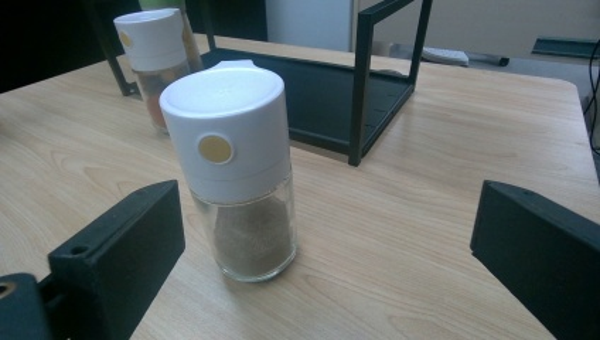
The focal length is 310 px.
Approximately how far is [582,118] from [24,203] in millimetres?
615

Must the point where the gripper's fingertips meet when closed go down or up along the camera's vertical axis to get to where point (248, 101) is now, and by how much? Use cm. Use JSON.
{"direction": "up", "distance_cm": 3.5}

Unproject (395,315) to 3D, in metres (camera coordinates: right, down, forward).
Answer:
(0.057, 0.087, 0.183)

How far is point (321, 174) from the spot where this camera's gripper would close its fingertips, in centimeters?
18.5

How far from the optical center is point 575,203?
0.827 feet

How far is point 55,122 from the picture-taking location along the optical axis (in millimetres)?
454

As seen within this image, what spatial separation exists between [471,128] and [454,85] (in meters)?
0.126

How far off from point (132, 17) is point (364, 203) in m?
0.296

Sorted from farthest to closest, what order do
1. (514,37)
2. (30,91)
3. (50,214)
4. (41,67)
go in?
(514,37) > (41,67) > (30,91) > (50,214)

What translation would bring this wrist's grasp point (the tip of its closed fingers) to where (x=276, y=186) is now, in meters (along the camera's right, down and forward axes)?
(-0.020, 0.001, 0.042)

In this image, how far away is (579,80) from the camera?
5.777ft

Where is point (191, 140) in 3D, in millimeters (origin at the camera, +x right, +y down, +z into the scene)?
(-45, -12, 127)

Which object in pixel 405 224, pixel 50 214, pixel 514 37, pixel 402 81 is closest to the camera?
pixel 405 224

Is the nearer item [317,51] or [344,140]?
[344,140]

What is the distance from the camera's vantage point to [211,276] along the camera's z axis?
21.3cm

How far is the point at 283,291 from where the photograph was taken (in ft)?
0.655

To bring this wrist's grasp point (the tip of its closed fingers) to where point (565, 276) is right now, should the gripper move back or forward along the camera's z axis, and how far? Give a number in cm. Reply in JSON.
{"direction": "back", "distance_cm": 4.7}

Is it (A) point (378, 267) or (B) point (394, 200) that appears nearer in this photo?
(A) point (378, 267)

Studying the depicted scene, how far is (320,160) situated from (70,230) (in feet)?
0.770

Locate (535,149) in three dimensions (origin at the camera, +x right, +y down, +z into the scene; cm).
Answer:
(24.3, -2.2, 31.5)

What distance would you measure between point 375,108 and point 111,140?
0.337 meters

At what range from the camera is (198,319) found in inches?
7.37

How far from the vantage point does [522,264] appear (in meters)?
0.076

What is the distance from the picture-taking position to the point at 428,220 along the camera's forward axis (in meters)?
0.242

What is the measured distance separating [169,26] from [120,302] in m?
0.314

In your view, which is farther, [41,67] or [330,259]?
[41,67]

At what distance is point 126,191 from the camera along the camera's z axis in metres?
0.302
